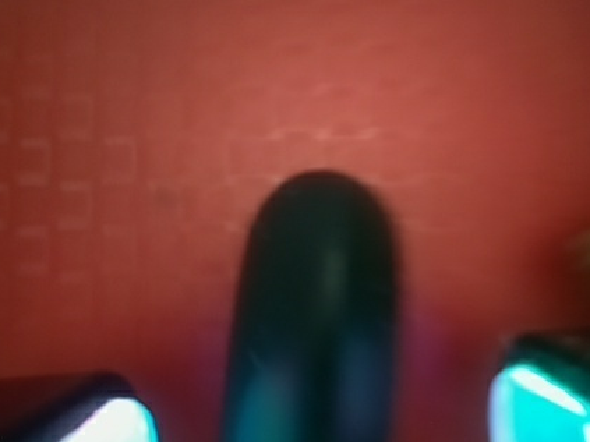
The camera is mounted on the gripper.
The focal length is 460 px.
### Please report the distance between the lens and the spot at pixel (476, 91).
8.1 cm

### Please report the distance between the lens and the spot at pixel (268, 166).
8.2 cm

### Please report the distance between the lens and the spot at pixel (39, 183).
8.1 cm

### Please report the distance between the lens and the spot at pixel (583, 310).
8.1 cm

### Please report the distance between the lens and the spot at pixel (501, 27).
8.1 cm

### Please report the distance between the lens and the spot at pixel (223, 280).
8.1 cm

